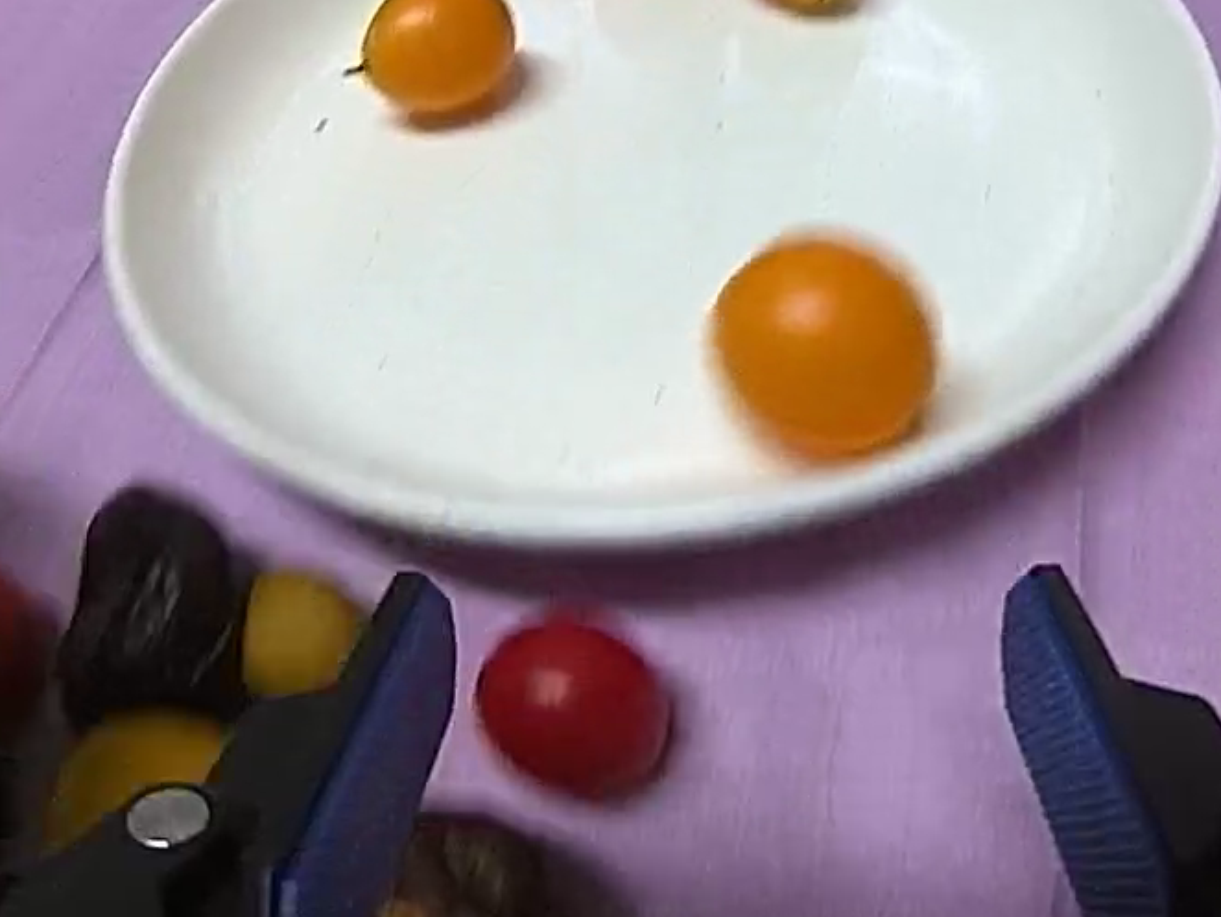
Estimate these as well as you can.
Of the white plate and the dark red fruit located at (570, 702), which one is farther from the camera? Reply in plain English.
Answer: The white plate is further.
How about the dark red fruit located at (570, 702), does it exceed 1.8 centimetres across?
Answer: yes
